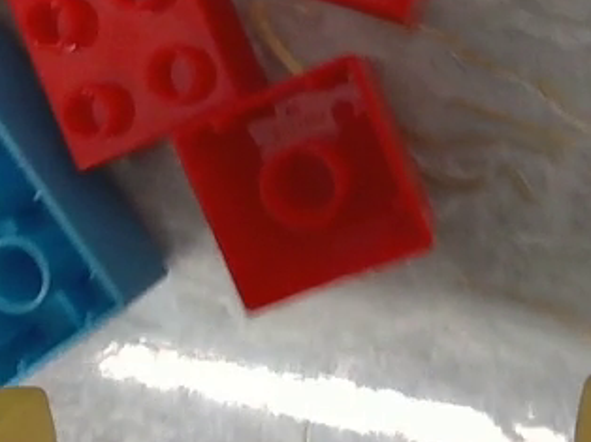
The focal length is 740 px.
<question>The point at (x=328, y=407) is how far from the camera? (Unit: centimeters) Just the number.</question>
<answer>14.5</answer>
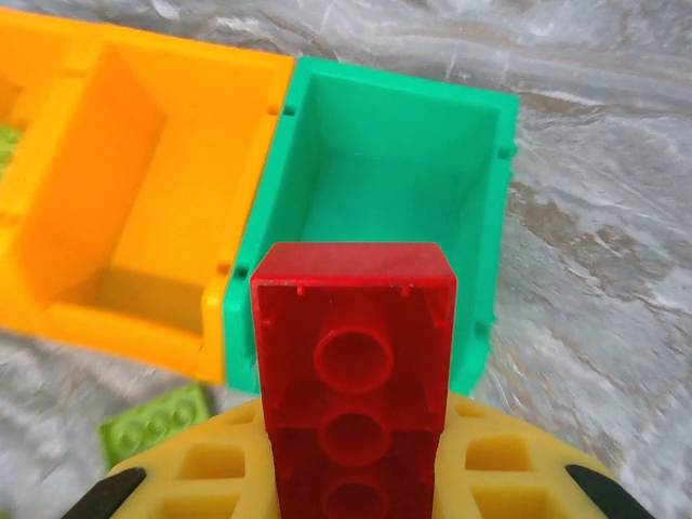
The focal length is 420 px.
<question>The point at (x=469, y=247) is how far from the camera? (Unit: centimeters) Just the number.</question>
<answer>22.1</answer>
